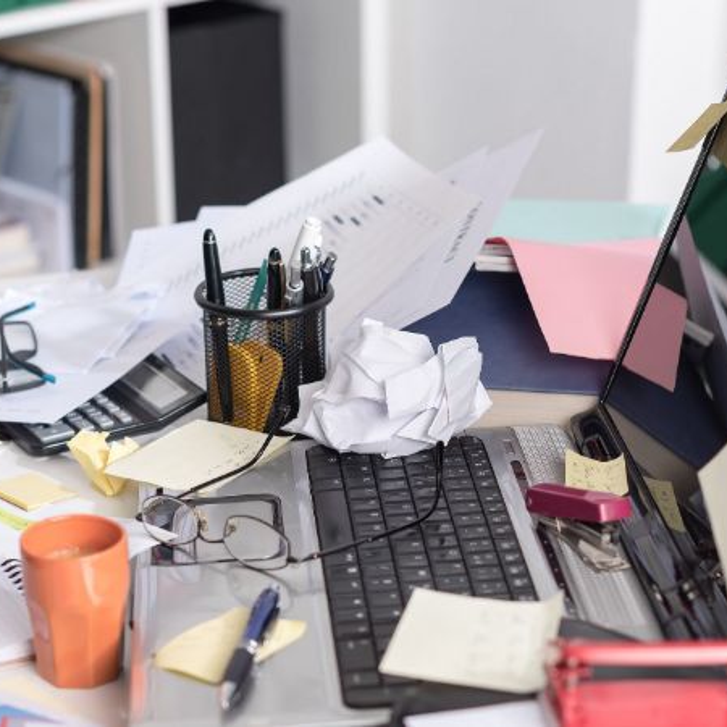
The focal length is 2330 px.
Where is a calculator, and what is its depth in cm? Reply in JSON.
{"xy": [117, 409], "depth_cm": 182.7}
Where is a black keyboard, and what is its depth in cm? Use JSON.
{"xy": [411, 553], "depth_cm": 156.8}
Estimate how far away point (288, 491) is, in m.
1.67
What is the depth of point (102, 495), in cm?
172.3
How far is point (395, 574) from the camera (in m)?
1.54
